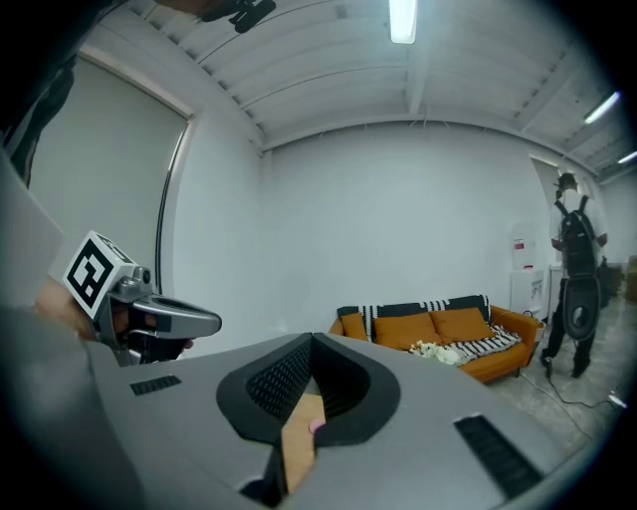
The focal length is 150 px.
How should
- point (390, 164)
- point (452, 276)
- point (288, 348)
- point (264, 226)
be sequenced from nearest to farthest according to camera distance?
point (288, 348) → point (452, 276) → point (390, 164) → point (264, 226)

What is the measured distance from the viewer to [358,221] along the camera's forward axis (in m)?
1.43

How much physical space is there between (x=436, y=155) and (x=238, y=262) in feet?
7.72

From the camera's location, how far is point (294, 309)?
1585 millimetres

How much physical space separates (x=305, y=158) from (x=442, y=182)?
1.55 m

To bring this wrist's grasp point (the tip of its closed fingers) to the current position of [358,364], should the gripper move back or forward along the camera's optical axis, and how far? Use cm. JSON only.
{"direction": "back", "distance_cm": 3.8}

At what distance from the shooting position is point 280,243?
1643 mm

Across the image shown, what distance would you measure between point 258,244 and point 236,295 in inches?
24.06

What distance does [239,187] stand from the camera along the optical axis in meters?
1.34

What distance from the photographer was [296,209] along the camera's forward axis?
1604 millimetres

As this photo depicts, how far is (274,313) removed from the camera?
164.0cm

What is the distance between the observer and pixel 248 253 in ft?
4.72

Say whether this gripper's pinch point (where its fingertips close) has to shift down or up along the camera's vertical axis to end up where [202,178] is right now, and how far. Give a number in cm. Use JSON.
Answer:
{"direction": "up", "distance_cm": 68.6}

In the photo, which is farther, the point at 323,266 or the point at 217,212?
the point at 323,266

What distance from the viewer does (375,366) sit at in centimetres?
6.5

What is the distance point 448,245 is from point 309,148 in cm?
186.8

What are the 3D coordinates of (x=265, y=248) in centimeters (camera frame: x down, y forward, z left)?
(-12.5, 169.1, 58.9)

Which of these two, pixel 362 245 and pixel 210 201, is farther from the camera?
pixel 362 245

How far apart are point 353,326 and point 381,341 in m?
0.26

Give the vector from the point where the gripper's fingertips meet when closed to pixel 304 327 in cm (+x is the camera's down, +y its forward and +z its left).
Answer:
(68.8, 144.4, 12.2)

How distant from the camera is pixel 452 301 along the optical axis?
110.5 cm

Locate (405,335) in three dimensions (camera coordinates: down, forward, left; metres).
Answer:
(0.583, 0.980, -0.688)

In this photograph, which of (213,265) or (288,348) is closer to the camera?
(288,348)

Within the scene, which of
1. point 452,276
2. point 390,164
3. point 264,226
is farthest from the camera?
point 264,226

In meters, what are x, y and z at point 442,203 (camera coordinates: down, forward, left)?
(-0.555, 1.186, -1.263)

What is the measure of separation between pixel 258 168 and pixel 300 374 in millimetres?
2077

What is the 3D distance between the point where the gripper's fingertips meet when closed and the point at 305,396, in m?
0.75
